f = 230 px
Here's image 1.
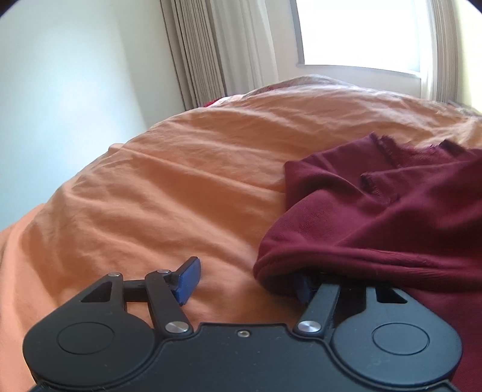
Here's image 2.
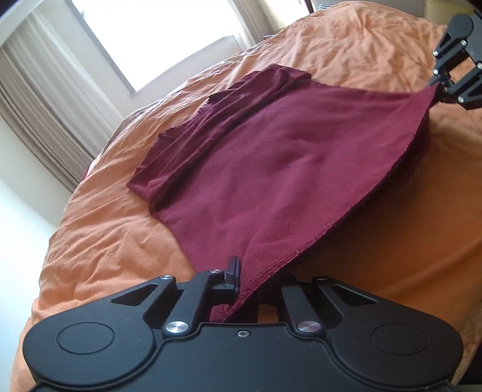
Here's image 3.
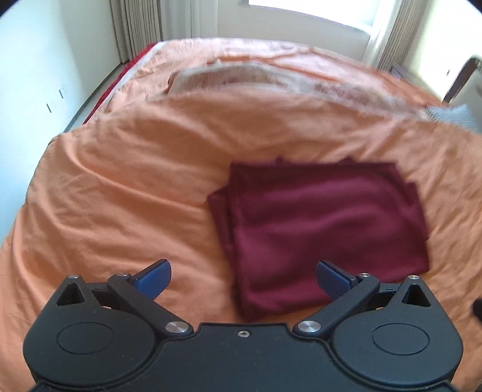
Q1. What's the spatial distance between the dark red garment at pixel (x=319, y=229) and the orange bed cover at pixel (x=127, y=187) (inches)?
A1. Estimated: 13.1 in.

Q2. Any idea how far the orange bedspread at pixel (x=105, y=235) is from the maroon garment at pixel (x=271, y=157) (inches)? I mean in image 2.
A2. Straight line: 13.2 in.

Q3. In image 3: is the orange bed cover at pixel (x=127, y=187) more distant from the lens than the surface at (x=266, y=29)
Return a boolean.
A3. False

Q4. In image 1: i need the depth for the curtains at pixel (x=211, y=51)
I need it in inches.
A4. About 78.1 in.

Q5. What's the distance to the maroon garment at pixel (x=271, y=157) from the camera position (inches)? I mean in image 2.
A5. It's 12.2 in away.

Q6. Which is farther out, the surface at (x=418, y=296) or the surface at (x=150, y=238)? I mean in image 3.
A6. The surface at (x=150, y=238), it's more distant.

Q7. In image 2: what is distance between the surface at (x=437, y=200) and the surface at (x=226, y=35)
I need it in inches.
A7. About 118.5 in apart.

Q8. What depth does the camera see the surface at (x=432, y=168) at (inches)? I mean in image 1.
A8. Roughly 7.6 in.

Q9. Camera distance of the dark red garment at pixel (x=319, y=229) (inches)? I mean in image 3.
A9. 14.1 in.

